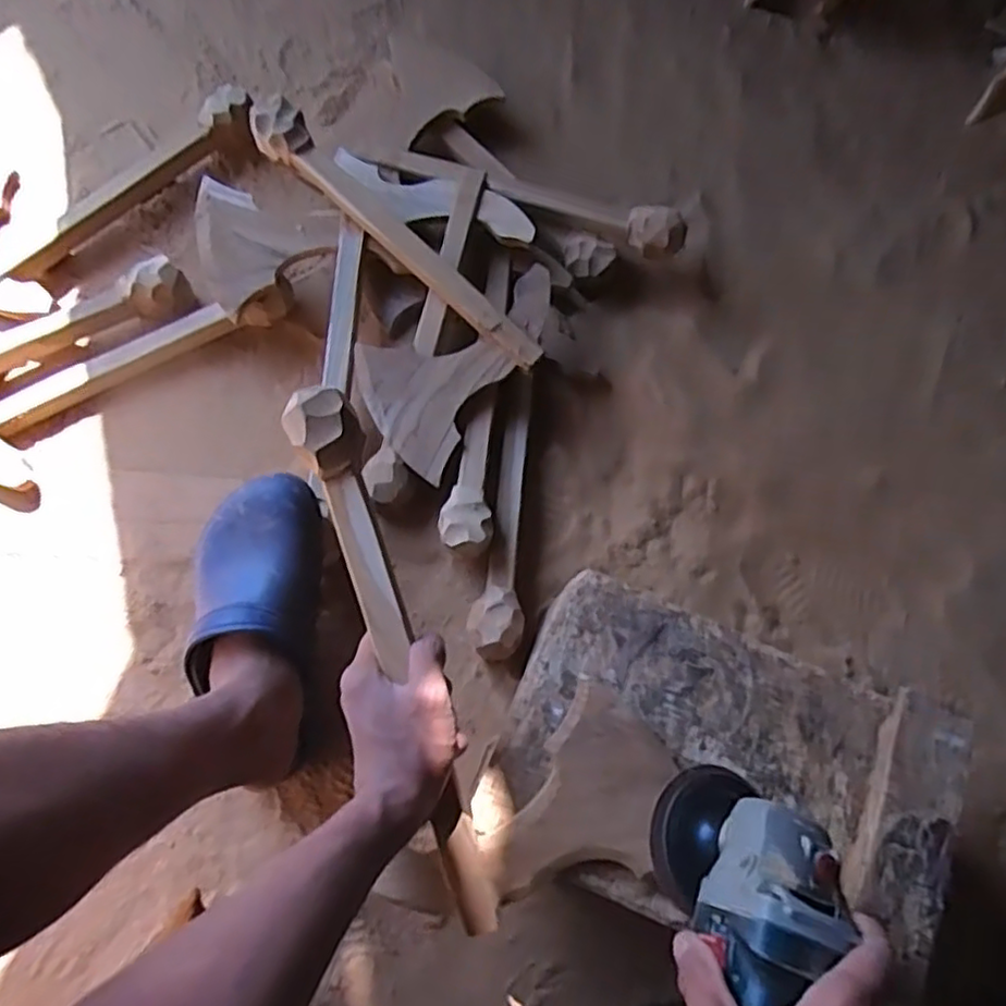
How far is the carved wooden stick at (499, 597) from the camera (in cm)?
70.9
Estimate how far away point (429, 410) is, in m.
0.691
